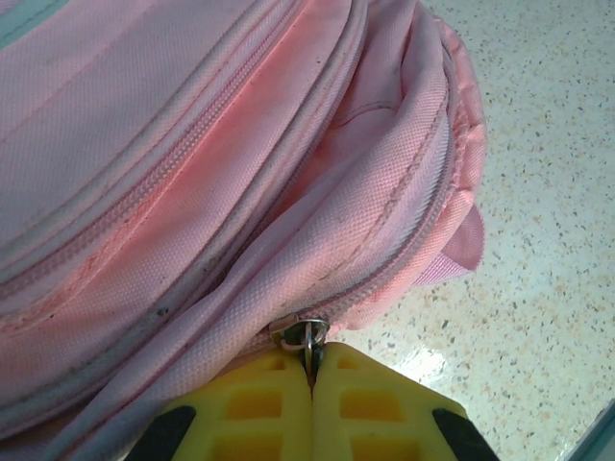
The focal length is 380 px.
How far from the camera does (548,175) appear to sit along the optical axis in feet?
0.793

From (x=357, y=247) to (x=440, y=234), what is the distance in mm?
30

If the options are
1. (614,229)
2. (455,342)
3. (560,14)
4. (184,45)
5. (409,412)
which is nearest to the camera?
(409,412)

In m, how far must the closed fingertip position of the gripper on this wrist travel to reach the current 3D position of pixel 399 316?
0.109

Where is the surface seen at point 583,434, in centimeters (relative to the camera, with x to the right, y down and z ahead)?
(15.3, 11.4, 20.6)

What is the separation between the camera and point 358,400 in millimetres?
69

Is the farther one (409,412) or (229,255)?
(229,255)

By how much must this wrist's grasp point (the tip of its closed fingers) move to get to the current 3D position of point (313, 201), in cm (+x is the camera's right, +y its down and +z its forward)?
(0.0, -4.2, 0.2)

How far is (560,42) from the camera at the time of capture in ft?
0.900

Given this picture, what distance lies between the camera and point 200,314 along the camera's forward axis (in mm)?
81

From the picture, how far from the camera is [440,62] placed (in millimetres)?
117

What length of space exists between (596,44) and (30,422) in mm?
399

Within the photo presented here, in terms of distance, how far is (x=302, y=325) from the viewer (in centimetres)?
8.6

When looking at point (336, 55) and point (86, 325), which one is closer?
point (86, 325)

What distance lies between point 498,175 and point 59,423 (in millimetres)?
242

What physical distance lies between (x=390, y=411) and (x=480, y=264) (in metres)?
0.168

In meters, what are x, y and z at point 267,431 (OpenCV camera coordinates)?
(-0.006, 0.031, 0.057)

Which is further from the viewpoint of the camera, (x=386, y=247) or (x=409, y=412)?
(x=386, y=247)

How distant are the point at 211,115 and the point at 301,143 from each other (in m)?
0.031

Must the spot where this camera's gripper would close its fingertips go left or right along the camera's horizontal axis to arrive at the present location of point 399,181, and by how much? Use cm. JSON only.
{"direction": "right", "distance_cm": 2.2}

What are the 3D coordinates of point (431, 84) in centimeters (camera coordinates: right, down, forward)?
(3.6, -4.2, 10.9)

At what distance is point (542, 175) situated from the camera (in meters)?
0.240

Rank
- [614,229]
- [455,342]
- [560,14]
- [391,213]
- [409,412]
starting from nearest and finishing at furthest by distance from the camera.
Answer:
[409,412] → [391,213] → [455,342] → [614,229] → [560,14]

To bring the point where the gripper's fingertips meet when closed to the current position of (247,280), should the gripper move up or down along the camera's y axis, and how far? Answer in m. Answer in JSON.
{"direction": "up", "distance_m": 0.023}

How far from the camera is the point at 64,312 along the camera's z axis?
0.322ft

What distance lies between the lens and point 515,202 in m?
0.229
